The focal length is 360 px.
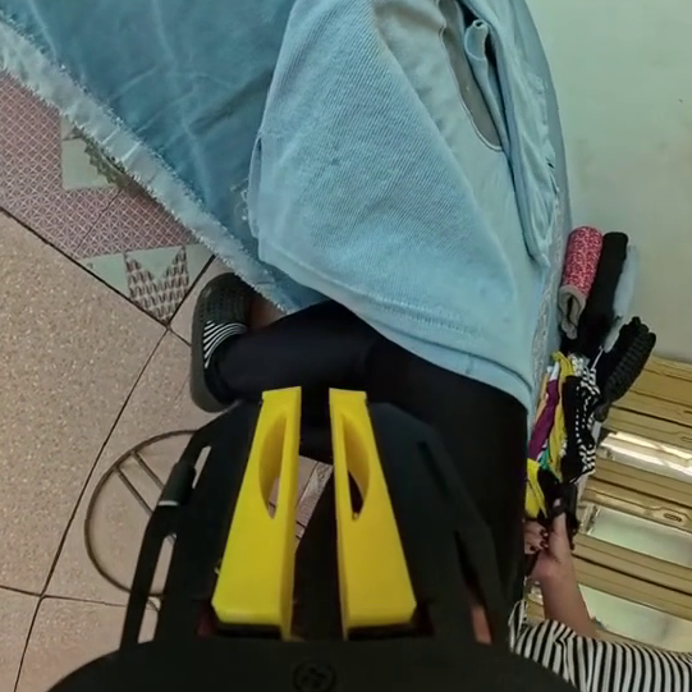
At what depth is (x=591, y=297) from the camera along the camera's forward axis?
1.241 meters

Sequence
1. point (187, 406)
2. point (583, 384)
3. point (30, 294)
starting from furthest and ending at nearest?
point (583, 384), point (187, 406), point (30, 294)

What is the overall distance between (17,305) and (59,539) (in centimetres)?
56.1

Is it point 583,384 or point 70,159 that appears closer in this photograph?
point 70,159

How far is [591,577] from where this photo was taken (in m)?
1.408

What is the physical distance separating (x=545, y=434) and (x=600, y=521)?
1.183 m

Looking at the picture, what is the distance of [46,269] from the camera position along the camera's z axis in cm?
56.5

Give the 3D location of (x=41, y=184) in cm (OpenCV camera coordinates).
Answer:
(-59.6, -36.0, 52.7)

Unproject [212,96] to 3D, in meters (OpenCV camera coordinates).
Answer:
(-0.128, -0.264, 0.310)

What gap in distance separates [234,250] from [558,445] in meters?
1.138

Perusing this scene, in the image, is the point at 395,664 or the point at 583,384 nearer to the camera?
the point at 395,664

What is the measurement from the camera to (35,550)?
545mm

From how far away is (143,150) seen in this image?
424mm

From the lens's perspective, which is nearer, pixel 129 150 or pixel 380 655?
pixel 380 655

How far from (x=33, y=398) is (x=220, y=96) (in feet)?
2.233

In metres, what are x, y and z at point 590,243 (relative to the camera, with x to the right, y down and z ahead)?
(1.019, -0.460, 1.301)

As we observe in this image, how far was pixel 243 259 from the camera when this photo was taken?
60.1 cm

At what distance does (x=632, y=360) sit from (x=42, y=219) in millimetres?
2188

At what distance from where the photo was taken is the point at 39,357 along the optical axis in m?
0.567

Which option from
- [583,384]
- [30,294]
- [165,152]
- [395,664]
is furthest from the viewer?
[583,384]

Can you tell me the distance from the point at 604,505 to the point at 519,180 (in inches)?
76.28

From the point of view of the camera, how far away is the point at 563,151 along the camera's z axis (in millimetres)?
1167

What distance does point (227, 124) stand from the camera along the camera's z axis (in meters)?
0.342
